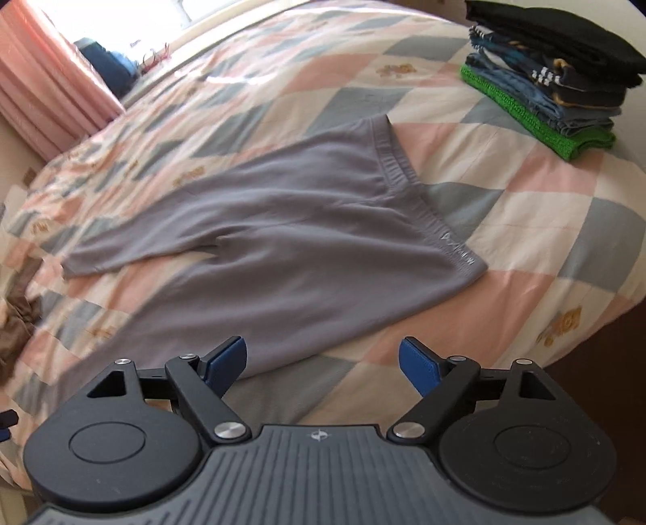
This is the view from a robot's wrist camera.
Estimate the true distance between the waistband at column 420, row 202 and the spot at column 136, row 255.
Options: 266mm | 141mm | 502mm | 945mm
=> 502mm
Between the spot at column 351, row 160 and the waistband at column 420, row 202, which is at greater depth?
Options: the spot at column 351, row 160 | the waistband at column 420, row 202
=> the spot at column 351, row 160
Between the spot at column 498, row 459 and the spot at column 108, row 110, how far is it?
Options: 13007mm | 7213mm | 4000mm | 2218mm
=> 2218mm
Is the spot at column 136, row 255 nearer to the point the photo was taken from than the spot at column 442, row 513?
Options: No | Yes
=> No
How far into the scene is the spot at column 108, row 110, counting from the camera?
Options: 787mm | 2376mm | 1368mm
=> 1368mm
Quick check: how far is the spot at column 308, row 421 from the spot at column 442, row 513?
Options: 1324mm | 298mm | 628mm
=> 298mm
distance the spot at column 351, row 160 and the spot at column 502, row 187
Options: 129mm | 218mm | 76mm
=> 218mm
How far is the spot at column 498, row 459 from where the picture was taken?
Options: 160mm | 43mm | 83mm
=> 43mm
